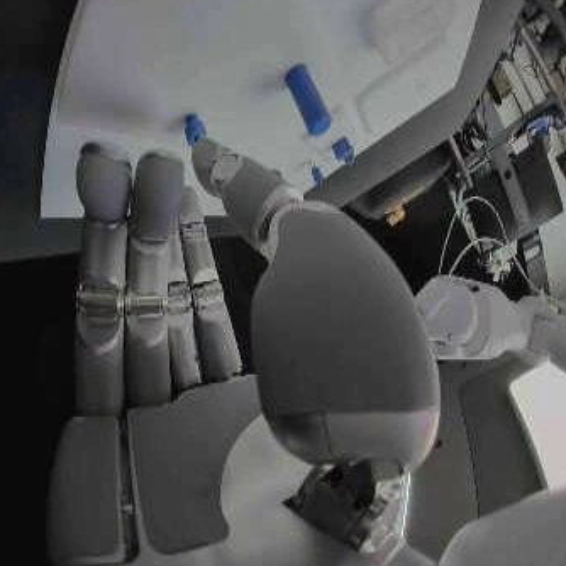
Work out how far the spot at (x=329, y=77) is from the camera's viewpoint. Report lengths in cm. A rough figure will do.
15cm
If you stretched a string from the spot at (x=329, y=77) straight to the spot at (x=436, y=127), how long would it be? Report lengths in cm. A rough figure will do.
42cm
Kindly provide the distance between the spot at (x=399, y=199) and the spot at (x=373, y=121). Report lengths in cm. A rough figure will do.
124cm
